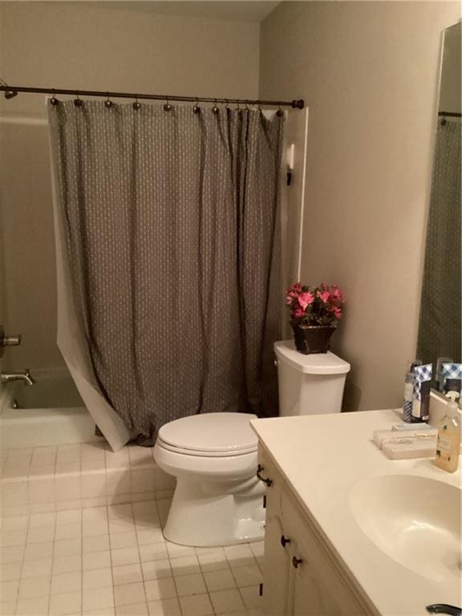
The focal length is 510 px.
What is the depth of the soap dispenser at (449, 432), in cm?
120.5
